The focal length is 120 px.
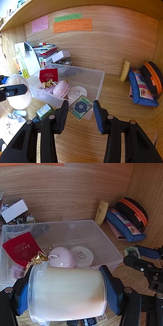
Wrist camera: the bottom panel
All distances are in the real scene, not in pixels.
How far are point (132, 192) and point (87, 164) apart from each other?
24.5cm

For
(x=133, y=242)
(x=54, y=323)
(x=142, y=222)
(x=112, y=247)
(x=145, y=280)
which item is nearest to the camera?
(x=54, y=323)

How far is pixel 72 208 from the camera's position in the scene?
417mm

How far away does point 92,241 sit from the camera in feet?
1.165

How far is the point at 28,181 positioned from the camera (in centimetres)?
27.6

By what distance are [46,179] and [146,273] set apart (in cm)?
34.8

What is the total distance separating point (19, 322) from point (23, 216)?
27.5cm

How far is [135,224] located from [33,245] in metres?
0.359

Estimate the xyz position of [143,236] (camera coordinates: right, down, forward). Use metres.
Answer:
(0.245, -0.027, 0.410)

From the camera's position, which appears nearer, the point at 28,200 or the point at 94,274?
the point at 94,274

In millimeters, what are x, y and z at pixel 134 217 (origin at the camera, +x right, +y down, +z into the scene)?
(201, -98, 394)

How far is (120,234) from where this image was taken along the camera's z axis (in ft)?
1.354

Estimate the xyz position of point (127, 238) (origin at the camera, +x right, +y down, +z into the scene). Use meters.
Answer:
(0.160, -0.019, 0.374)

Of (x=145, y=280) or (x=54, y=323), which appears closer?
(x=54, y=323)

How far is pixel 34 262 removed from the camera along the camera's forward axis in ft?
0.708

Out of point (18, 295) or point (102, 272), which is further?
point (102, 272)

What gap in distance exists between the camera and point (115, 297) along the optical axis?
73 mm

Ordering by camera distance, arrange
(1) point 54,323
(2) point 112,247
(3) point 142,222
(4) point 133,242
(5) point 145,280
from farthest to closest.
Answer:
(4) point 133,242 → (3) point 142,222 → (5) point 145,280 → (2) point 112,247 → (1) point 54,323

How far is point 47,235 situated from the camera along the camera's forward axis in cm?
31.5

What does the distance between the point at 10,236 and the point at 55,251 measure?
13.7 cm

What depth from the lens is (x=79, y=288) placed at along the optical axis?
0.086 m

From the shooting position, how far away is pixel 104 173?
0.370 meters

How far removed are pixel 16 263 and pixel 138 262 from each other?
228 mm
